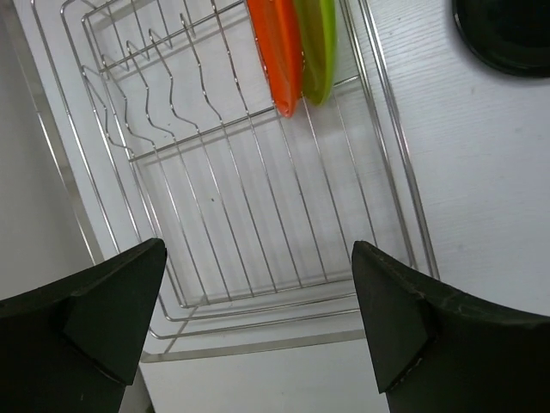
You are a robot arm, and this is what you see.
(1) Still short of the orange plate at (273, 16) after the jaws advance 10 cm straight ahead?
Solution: yes
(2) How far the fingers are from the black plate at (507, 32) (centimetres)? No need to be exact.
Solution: 30
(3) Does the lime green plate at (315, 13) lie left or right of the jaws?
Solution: right
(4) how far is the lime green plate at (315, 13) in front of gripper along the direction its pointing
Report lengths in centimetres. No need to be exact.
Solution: 15
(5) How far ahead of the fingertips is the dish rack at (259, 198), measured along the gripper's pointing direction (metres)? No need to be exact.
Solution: 0.18
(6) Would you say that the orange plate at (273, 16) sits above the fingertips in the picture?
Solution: yes
